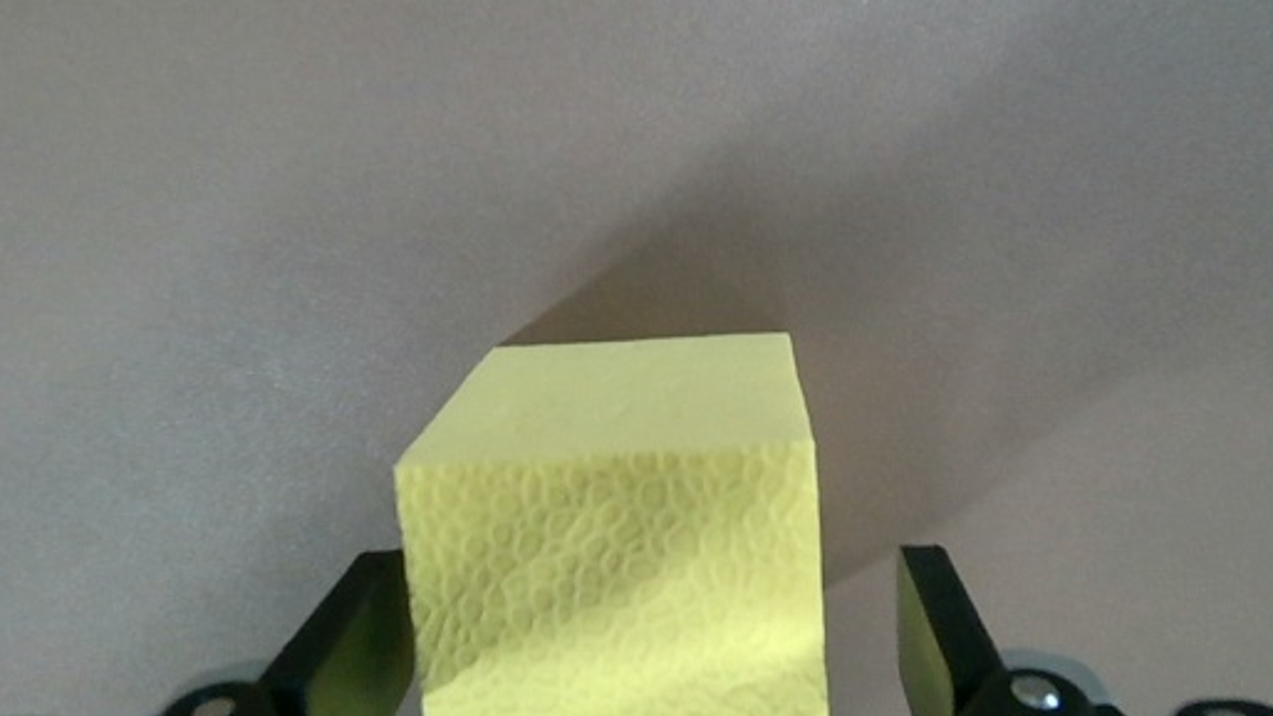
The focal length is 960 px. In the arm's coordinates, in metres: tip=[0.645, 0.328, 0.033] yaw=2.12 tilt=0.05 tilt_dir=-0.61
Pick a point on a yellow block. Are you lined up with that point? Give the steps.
Yellow block: at (622, 585)
Where the gripper would land: (653, 576)
Error right in the picture: about -0.002 m
Error up in the picture: about 0.012 m
Picture right, in the arm's axes = (cos(yaw), sin(yaw)) = (cos(2.12), sin(2.12)) = (-0.522, 0.853)
Picture up, in the arm's axes = (-sin(yaw), cos(yaw)) = (-0.853, -0.522)
Move = error right * picture right + error up * picture up = -0.002 * (-0.522, 0.853) + 0.012 * (-0.853, -0.522) = (-0.009, -0.008) m
Goal = tip + move = (0.645, 0.328) + (-0.009, -0.008) = (0.636, 0.320) m
Length of the move = sqrt((-0.009)^2 + (-0.008)^2) = 0.012 m
Lined up (within 0.02 m)? 0.012 < 0.02, so yes
